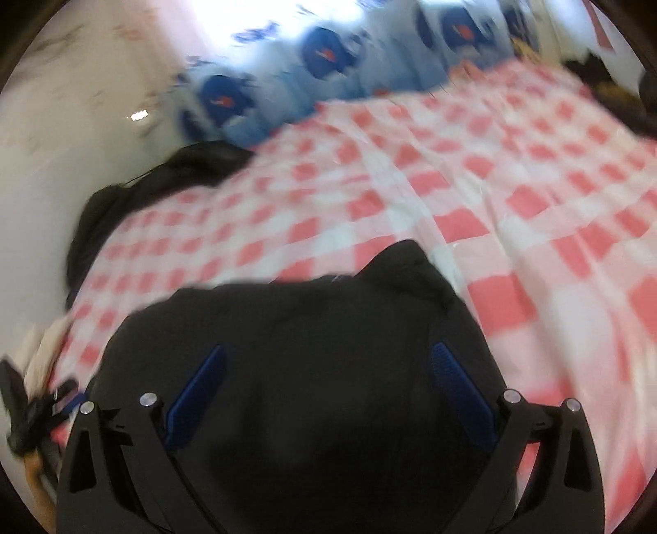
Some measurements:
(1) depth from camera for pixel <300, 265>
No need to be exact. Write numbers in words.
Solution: Thirty-six centimetres.
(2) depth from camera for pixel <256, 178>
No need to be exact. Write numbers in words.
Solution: Sixty-one centimetres.
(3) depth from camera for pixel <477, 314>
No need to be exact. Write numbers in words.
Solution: Eighteen centimetres.
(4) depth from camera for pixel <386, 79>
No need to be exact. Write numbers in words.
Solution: Sixty-eight centimetres.
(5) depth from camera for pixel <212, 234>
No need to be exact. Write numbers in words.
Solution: Fifty-six centimetres.
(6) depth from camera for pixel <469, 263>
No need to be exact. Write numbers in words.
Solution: Twenty-two centimetres.
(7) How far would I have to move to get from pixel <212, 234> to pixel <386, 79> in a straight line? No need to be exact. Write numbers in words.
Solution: Seventy-eight centimetres.
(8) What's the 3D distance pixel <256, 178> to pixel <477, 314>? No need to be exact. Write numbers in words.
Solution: Sixty-one centimetres.
